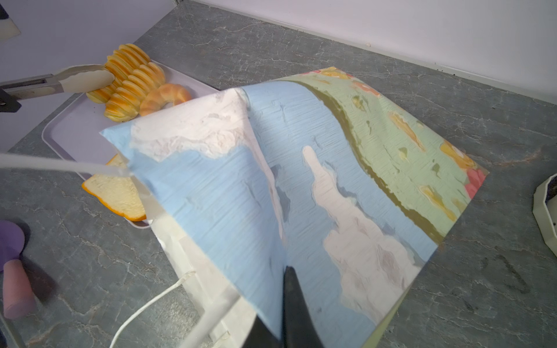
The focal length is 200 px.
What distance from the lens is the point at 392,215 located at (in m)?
0.142

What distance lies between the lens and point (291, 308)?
0.212 feet

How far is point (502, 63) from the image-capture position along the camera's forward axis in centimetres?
34.3

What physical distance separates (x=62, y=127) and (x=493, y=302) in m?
0.791

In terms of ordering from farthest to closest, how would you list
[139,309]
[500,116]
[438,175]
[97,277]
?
[500,116] > [97,277] > [139,309] > [438,175]

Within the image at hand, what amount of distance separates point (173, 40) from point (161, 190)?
1.949ft

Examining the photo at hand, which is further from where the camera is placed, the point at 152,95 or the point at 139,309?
the point at 152,95

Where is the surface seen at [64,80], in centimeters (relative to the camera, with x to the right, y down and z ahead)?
(-38.3, -14.2, 34.6)

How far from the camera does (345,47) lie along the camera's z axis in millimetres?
431

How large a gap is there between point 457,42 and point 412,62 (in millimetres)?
71

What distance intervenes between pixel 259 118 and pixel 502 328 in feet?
1.127

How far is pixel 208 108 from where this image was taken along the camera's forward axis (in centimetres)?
11.3

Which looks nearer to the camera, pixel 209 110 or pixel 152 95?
pixel 209 110

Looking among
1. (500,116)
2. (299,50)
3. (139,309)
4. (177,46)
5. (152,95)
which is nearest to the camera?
(139,309)

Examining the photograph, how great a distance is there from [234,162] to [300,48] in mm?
439

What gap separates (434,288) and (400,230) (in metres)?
0.178

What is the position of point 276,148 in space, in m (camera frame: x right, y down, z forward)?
(-0.003, -0.011, 0.134)

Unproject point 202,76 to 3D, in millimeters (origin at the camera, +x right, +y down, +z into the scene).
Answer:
(-180, -194, 450)

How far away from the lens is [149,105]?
39.2 cm

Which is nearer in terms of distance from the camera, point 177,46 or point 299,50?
point 299,50

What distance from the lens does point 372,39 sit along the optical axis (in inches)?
16.75

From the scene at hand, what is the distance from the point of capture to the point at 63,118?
0.440 m

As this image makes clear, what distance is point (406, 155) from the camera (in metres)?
0.175
